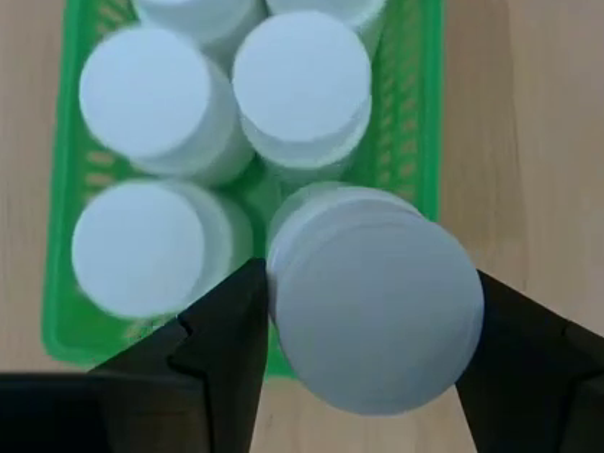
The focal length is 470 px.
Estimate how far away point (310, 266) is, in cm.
7.8
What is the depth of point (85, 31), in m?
0.143
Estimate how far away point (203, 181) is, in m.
0.146
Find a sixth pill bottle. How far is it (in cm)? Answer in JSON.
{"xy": [375, 293], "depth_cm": 7.7}
